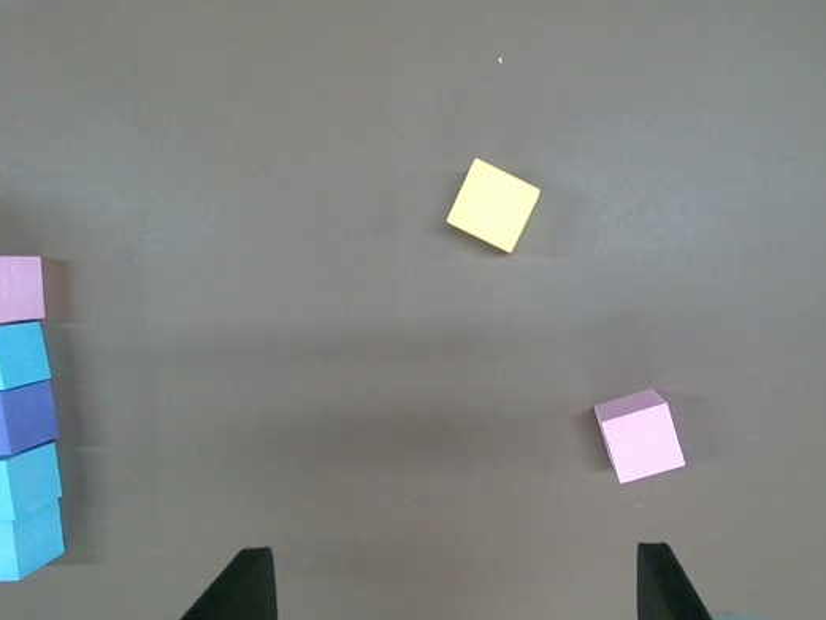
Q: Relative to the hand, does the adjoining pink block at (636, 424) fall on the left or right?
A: The answer is right.
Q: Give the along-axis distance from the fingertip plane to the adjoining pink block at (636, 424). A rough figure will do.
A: Looks like 37 centimetres.
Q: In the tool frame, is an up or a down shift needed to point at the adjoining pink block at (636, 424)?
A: It's down in the gripper's frame.
